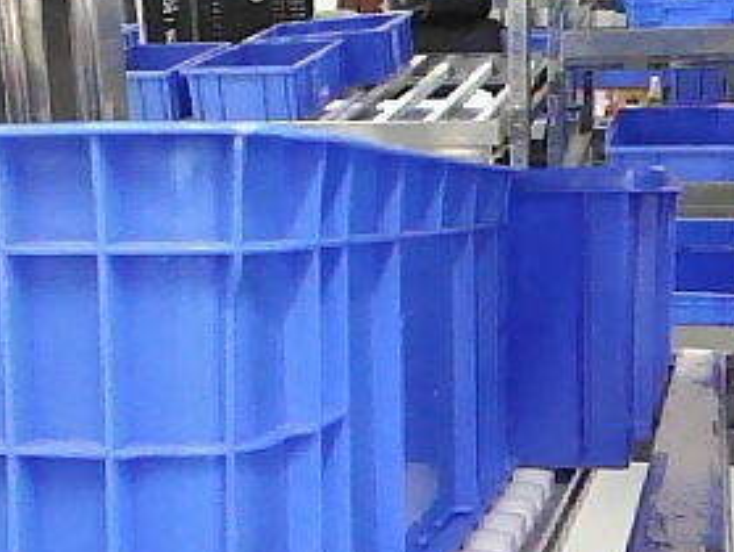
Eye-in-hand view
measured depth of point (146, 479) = 0.336m
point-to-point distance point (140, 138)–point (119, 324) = 0.048m
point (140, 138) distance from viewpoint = 0.322m
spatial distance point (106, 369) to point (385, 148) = 0.130m
